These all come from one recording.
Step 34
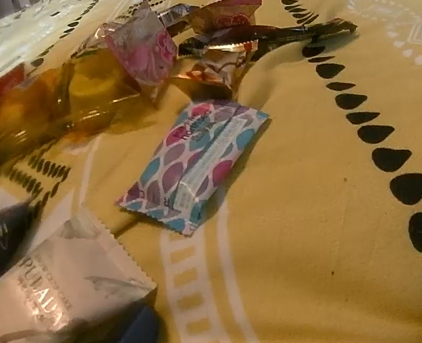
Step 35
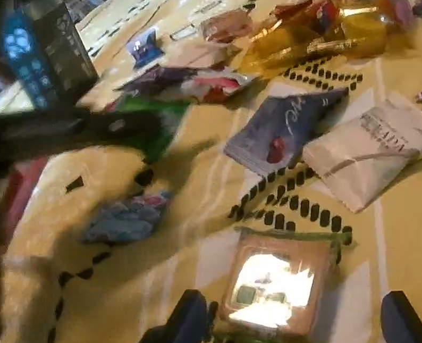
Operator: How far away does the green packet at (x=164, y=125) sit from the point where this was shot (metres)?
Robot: 0.220 meters
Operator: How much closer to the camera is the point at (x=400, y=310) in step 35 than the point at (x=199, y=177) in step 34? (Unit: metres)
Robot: 0.053 meters
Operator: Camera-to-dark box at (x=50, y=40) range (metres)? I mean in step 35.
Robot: 0.404 meters
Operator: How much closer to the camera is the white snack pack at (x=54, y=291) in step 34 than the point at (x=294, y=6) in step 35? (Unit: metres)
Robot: 0.161 meters
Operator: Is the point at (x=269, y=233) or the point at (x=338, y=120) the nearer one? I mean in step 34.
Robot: the point at (x=269, y=233)
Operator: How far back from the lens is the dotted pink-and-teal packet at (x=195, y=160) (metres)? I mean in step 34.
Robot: 0.139 meters
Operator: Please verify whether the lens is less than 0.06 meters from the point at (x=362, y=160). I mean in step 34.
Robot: no
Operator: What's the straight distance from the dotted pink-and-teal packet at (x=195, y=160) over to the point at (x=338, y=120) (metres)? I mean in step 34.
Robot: 0.073 meters
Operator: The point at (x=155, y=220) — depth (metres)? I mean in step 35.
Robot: 0.202 meters
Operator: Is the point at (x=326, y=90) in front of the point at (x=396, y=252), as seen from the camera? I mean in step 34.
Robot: no
